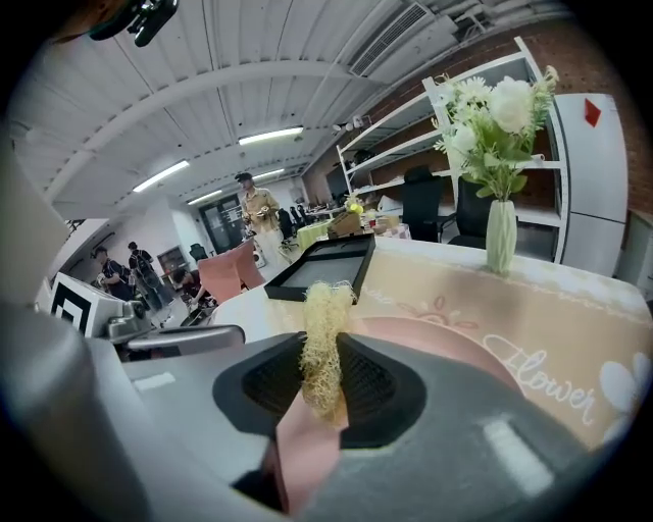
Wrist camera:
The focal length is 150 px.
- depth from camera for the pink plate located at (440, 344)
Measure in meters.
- 0.124 m
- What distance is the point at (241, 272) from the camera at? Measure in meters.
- 1.399 m
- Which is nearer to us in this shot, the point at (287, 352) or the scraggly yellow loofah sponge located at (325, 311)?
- The point at (287, 352)
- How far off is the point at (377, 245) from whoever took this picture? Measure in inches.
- 19.3 in
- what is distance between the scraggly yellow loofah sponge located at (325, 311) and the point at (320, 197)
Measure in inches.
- 208.6 in
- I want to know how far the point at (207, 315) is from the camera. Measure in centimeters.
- 192.0 cm
